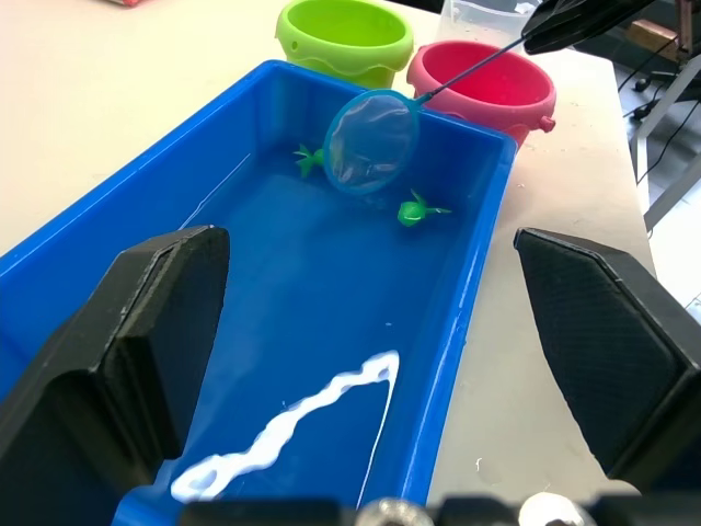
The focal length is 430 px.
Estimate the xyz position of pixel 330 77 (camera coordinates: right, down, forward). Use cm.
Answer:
(-1.4, -13.3, 30.7)

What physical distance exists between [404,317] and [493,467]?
0.286ft

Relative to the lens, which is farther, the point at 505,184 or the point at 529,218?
the point at 529,218

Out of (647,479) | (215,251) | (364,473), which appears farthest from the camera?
(364,473)

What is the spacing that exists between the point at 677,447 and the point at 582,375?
0.02m

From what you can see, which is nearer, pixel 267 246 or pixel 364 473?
pixel 364 473

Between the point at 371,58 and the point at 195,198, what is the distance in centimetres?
16.6

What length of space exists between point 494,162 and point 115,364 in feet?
0.88

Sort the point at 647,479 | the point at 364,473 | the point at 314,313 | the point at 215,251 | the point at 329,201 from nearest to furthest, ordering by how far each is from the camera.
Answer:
the point at 647,479 → the point at 215,251 → the point at 364,473 → the point at 314,313 → the point at 329,201

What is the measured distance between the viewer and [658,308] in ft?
0.20

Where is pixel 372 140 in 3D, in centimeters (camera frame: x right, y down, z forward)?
(1.5, -8.0, 28.0)

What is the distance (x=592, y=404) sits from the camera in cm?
7.2

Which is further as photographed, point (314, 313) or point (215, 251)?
point (314, 313)

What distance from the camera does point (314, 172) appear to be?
32.6 cm

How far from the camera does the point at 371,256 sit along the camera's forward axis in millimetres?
277

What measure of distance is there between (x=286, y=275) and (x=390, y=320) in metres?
0.07

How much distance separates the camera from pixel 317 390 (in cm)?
20.8

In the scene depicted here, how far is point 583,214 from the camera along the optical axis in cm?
36.9

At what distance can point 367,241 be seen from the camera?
0.938 ft

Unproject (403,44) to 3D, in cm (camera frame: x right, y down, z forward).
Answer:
(4.2, -16.9, 32.9)

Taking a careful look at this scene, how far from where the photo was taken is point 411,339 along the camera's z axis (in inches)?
9.25

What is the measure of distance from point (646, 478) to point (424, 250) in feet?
0.75

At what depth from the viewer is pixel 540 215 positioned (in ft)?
1.17
